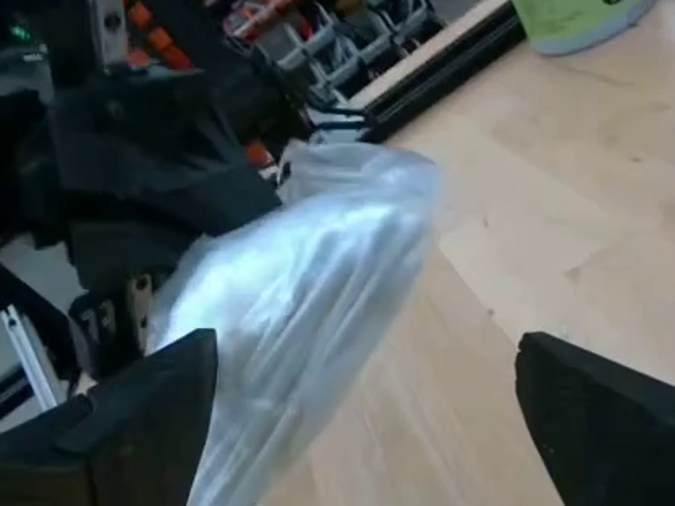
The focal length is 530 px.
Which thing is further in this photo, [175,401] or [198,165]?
[198,165]

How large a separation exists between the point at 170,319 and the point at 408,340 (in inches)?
9.05

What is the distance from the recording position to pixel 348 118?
586mm

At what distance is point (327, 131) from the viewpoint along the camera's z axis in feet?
1.905

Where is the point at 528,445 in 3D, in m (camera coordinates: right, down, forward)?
(0.089, 0.091, 0.248)

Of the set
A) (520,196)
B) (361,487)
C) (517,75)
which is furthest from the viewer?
(517,75)

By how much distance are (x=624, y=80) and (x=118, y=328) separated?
1.309ft

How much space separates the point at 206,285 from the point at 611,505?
9.4 cm

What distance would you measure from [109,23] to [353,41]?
2.010 metres

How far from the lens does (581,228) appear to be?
1.068ft

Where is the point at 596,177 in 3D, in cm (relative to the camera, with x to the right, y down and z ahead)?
(16.9, -5.0, 35.0)

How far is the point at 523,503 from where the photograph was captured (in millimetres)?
231

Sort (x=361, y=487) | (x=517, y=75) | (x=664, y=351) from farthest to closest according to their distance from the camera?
(x=517, y=75) → (x=361, y=487) → (x=664, y=351)

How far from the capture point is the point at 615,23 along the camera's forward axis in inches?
17.61

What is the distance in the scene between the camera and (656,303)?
0.264 m

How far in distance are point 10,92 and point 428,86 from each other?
46.8 centimetres

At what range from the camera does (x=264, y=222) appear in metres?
0.143

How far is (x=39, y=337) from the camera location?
584 mm

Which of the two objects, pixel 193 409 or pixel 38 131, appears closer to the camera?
pixel 193 409

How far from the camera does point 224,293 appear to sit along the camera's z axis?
0.410 feet

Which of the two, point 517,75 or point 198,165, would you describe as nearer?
point 198,165

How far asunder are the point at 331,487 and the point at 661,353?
181 mm

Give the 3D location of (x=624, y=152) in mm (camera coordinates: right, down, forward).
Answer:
(187, -66, 351)
